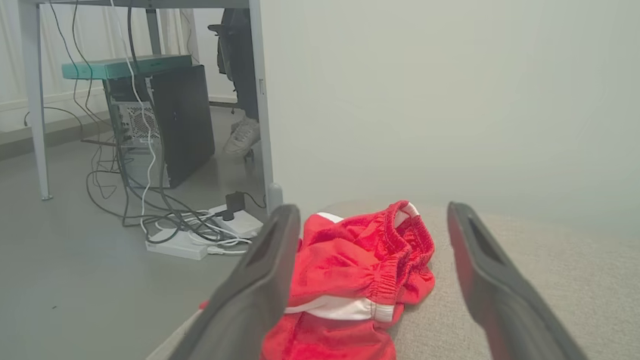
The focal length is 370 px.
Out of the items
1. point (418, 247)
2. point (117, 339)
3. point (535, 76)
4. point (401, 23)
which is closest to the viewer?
point (418, 247)

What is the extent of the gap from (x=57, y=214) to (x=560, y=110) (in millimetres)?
1740

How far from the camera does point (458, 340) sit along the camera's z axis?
288 mm

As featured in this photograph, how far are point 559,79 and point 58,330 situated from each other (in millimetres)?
1245

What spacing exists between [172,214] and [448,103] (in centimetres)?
109.2

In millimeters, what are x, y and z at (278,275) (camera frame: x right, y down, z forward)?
(-9, 21, 84)

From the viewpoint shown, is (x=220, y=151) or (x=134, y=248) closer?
(x=134, y=248)

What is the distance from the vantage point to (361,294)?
257 mm

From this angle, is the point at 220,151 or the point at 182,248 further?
the point at 220,151

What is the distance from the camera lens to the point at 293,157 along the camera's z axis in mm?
962

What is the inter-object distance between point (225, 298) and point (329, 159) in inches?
33.27

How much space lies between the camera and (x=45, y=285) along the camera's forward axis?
1.132 meters

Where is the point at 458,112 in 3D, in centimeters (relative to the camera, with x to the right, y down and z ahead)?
(28.9, -14.2, 74.6)

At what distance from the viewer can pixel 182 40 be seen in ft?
9.237

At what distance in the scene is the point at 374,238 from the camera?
376mm

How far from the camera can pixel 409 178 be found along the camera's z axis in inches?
33.01

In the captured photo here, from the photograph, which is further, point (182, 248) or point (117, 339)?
point (182, 248)

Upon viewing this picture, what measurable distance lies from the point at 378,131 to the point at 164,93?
3.225 ft

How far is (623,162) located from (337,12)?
65.4 cm

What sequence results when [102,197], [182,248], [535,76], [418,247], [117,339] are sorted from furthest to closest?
[102,197] → [182,248] → [117,339] → [535,76] → [418,247]

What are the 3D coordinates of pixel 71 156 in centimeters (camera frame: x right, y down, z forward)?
(-125.2, -11.9, 206.9)

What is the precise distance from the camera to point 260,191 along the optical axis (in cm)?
162.9

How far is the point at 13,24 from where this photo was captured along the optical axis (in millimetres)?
1967
